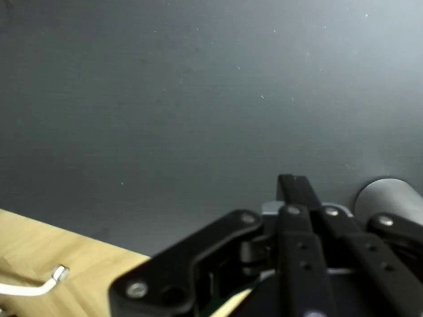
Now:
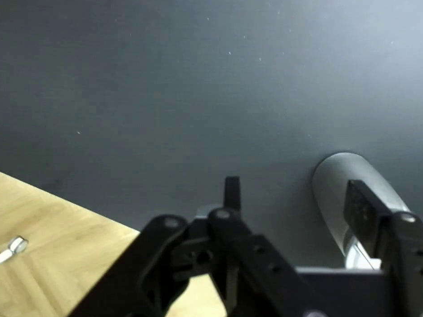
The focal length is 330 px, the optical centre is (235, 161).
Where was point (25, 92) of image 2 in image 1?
[70, 151]
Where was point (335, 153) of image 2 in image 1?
[375, 180]
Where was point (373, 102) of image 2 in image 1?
[410, 128]
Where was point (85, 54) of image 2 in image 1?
[123, 110]
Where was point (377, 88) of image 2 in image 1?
[413, 114]
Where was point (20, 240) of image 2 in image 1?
[62, 269]
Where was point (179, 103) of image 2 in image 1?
[216, 147]
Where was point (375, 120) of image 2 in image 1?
[413, 145]
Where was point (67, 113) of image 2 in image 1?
[110, 166]
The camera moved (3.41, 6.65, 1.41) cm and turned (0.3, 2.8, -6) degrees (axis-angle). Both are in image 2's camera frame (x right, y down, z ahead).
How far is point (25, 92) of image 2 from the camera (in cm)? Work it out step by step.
Match in image 1: (70, 151)
Lens distortion: small
With the camera's turn undone = (70, 151) rotated by (-0.3, -2.8, 6) degrees = (51, 134)
Disparity in y = 134 - 92 = 42 px
Pixels from centre = 134 - 161 = -27 px
Depth = (focal length * move down - pixels from centre * move ahead) / disparity = (330 * 6.65 - (-27) * 1.41) / 42 = (2194.5 - (-38.07)) / 42 = 2232.57 / 42 = 53.2 cm
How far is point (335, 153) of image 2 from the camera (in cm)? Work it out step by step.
Match in image 1: (375, 180)
Lens distortion: small
With the camera's turn undone = (375, 180) rotated by (-0.3, -2.8, 6) degrees = (354, 195)
Disparity in y = 195 - 153 = 42 px
Pixels from centre = 195 - 161 = 34 px
Depth = (focal length * move down - pixels from centre * move ahead) / disparity = (330 * 6.65 - 34 * 1.41) / 42 = (2194.5 - 47.94) / 42 = 2146.56 / 42 = 51.1 cm
